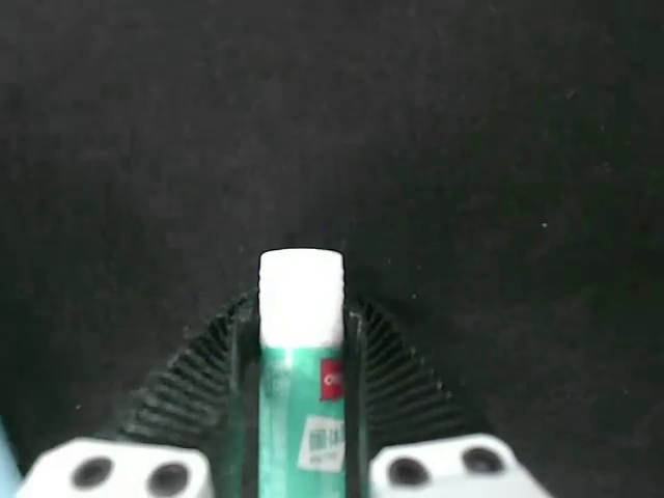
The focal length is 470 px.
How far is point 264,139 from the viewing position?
119mm

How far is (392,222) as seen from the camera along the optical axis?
12.3 centimetres

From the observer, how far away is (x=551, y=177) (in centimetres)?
11.6

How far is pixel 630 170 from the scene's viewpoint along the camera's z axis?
114 mm

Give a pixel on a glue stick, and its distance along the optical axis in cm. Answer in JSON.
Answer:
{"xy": [302, 363], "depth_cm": 11.3}

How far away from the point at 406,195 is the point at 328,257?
26 mm

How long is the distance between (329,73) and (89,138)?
65mm

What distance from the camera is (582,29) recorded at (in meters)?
0.106

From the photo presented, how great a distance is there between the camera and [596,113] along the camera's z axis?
0.111m

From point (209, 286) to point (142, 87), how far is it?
0.180 ft

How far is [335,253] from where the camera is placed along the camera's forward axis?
0.121 meters

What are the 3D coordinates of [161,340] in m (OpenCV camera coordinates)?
(-0.049, 0.029, 0.139)

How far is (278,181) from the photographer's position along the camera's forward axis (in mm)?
122

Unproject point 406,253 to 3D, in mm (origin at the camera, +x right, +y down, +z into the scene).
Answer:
(21, 3, 125)
